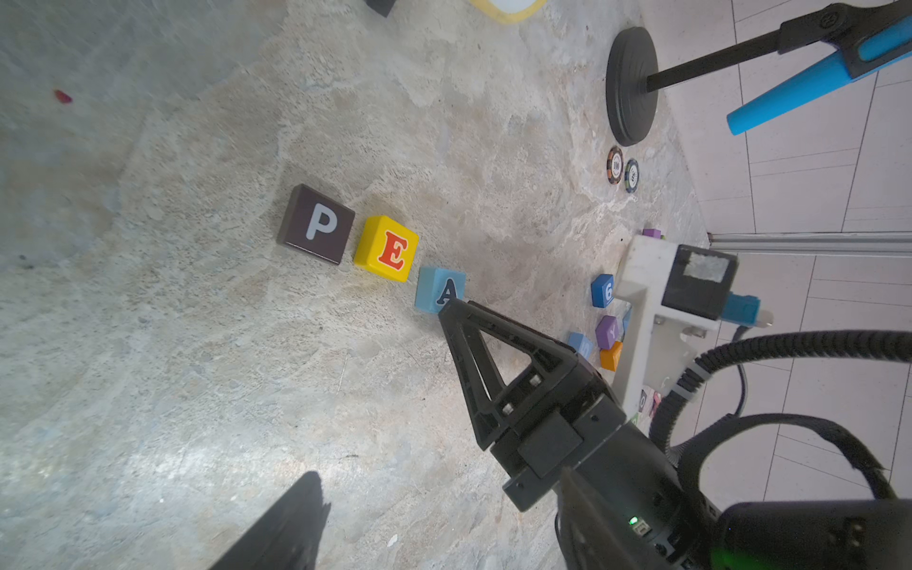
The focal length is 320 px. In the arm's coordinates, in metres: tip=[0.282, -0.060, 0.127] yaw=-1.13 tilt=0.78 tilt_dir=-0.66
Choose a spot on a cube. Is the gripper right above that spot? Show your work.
Cube: pixel (441, 283)
Going straight down, the gripper lands at: (309, 372)
Gap right in the image ≈ 0.082 m
Gap up in the image ≈ 0.042 m
Image right, in the arm's axes = (cos(yaw), sin(yaw)) = (cos(-1.13), sin(-1.13)) = (0.427, -0.904)
Image up, in the arm's axes = (-sin(yaw), cos(yaw)) = (0.904, 0.427)
Move = gap right * image right + gap up * image up = 0.082 * (0.427, -0.904) + 0.042 * (0.904, 0.427) = (0.073, -0.056) m
New position = tip + move = (0.282, -0.060) + (0.073, -0.056) = (0.355, -0.116) m
Distance to move = sqrt(0.073^2 + (-0.056)^2) = 0.092 m
Lined up (within 0.02 m)? 0.092 >= 0.02, so no
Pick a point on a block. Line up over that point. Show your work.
Block: pixel (387, 244)
Going straight down, the gripper lands at: (309, 372)
Gap right in the image ≈ 0.040 m
Gap up in the image ≈ 0.066 m
Image right, in the arm's axes = (cos(yaw), sin(yaw)) = (cos(-1.13), sin(-1.13)) = (0.427, -0.904)
Image up, in the arm's axes = (-sin(yaw), cos(yaw)) = (0.904, 0.427)
Move = gap right * image right + gap up * image up = 0.040 * (0.427, -0.904) + 0.066 * (0.904, 0.427) = (0.077, -0.008) m
New position = tip + move = (0.282, -0.060) + (0.077, -0.008) = (0.359, -0.068) m
Distance to move = sqrt(0.077^2 + (-0.008)^2) = 0.077 m
Lined up already (within 0.02 m)? 0.077 >= 0.02, so no
